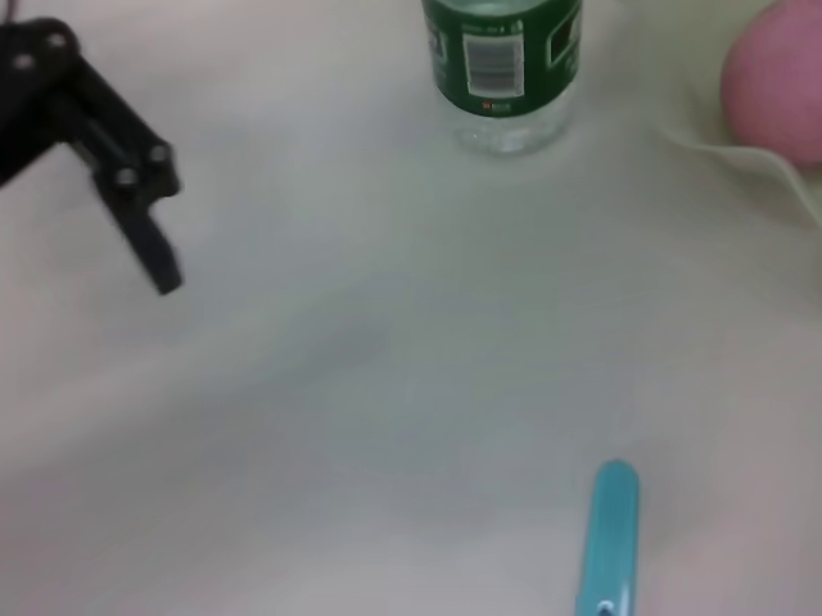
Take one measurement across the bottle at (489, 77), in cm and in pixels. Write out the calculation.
Actual size ≈ 5.3 cm
Edges: (436, 77), (574, 77)
Size in the image = 574 - 436 = 138 px
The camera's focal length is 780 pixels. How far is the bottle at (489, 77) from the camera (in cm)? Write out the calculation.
Distance from the camera = focal length * actual size / size in the image = 780 * 5.3 / 138 = 30.0 cm
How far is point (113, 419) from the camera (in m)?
0.304
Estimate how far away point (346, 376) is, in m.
0.299
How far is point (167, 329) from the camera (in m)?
0.318
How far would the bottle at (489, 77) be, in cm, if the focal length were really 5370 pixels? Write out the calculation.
Distance from the camera = focal length * actual size / size in the image = 5370 * 5.3 / 138 = 206.2 cm
